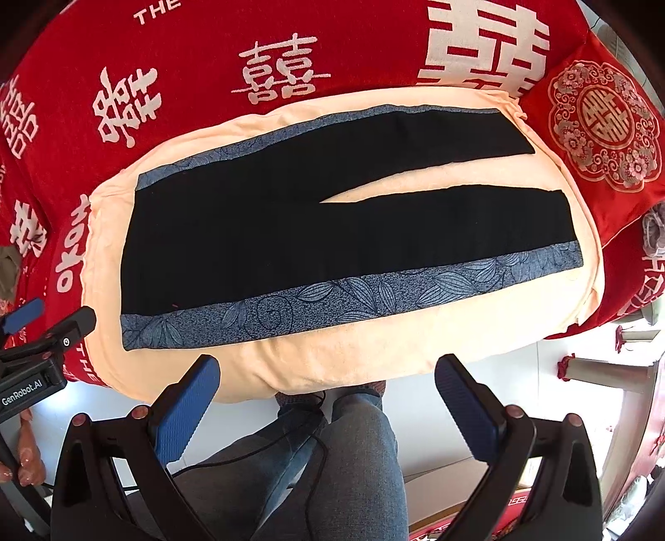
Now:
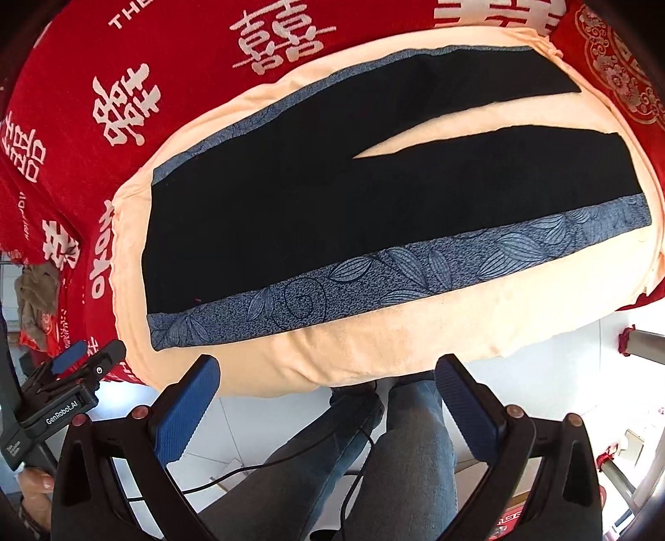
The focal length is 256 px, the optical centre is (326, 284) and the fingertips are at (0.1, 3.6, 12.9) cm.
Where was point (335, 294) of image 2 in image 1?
[300, 311]
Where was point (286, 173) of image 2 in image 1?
[266, 203]
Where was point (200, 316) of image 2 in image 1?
[176, 320]
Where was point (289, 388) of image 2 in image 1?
[250, 393]
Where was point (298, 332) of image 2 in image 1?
[265, 341]
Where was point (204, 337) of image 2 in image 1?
[178, 340]
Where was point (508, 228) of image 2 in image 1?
[445, 268]
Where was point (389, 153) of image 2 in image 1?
[352, 202]
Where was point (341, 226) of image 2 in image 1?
[310, 256]
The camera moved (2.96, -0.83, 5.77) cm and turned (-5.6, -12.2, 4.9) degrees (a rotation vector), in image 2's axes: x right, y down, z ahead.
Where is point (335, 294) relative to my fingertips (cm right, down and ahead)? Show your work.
In image 1: (300, 311)
Lens distortion: small
Corrected for the turn = (300, 311) rotated by (5.6, 12.2, -4.9) degrees = (356, 286)
Parallax in x = 356 − 335 = 21 px
Pixels from centre = 356 − 326 = 30 px
Depth = (focal length × move right − pixels from centre × move ahead) ÷ parallax = (256 × 2.96 − 30 × 5.77) ÷ 21 = (757.76 − 173.1) ÷ 21 = 584.66 ÷ 21 = 27.8 cm
Right of the camera = (x − centre x) × depth ÷ focal length = (335 − 326) × 27.8 ÷ 256 = 1.0 cm
Down from the camera = (y − centre y) × depth ÷ focal length = (294 − 284) × 27.8 ÷ 256 = 1.1 cm
From the fingertips = (right, down, depth) − fingertips = (1.0, 1.1, 27.8) − (0.1, 3.6, 12.9) = (0.9, -2.5, 14.9) cm
If I closed now, would that point be between the fingertips? no
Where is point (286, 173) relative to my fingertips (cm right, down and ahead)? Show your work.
In image 1: (266, 203)
Lens distortion: small
Corrected for the turn = (266, 203) rotated by (5.6, 12.2, -4.9) degrees = (313, 181)
Parallax in x = 313 − 286 = 27 px
Pixels from centre = 313 − 326 = -13 px
Depth = (focal length × move right − pixels from centre × move ahead) ÷ parallax = (256 × 2.96 − (-13) × 5.77) ÷ 27 = (757.76 − (-75.01)) ÷ 27 = 832.77 ÷ 27 = 30.8 cm
Right of the camera ≈ -5.2 cm
Down from the camera ≈ -14.4 cm
From the fingertips = (right, down, depth) − fingertips = (-5.2, -14.4, 30.8) − (0.1, 3.6, 12.9) = (-5.3, -18.0, 17.9) cm
If I closed now, would that point be between the fingertips? no
